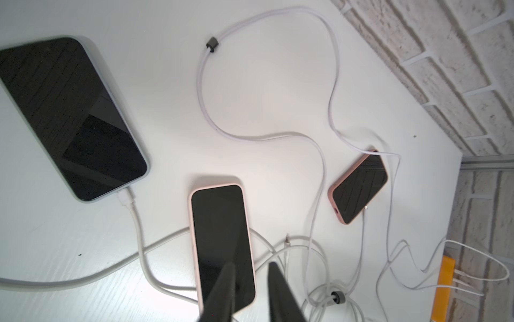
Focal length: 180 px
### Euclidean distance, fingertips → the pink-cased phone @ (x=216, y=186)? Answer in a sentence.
The distance from the fingertips to the pink-cased phone @ (x=216, y=186) is 148 mm.

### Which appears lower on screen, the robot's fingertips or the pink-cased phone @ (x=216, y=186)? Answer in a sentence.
The robot's fingertips are lower in the camera image.

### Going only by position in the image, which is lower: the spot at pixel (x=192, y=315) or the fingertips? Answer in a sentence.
In the image, the spot at pixel (x=192, y=315) appears lower than the fingertips.

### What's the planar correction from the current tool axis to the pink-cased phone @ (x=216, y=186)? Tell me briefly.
Shift 47 mm left and 40 mm down.

